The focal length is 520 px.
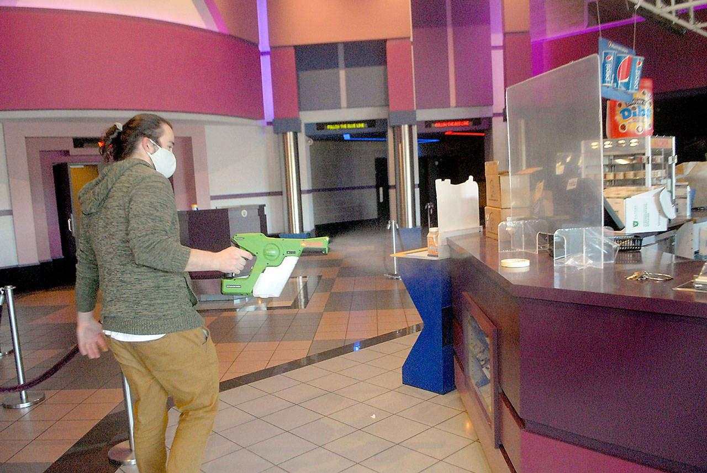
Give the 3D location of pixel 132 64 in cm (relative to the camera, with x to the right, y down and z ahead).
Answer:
(-334, -259, 779)

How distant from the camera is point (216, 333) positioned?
5.34 metres

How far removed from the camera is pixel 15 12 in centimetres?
714

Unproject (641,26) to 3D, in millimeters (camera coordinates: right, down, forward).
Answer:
(5149, -3752, 9234)

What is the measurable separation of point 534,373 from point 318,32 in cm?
951

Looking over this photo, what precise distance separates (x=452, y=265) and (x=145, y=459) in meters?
2.12

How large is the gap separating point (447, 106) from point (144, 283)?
9.64 m

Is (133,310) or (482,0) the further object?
(482,0)

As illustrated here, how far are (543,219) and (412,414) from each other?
4.76ft

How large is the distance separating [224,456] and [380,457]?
2.78ft

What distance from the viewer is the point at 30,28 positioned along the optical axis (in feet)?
23.6

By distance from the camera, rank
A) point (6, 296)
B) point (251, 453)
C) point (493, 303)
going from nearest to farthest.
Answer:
point (493, 303) < point (251, 453) < point (6, 296)

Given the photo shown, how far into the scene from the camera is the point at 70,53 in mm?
7363

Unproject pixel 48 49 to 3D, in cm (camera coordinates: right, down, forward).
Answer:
(-430, -263, 727)

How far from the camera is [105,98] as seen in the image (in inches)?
299

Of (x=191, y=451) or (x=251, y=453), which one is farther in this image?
(x=251, y=453)

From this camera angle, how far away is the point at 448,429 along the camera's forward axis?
9.78ft

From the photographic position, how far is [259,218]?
7316 millimetres

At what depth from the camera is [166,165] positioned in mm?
2059

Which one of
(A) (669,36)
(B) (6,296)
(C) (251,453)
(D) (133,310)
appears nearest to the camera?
(D) (133,310)

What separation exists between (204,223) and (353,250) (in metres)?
4.62

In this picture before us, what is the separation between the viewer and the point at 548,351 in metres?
1.82

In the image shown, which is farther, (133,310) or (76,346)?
(76,346)
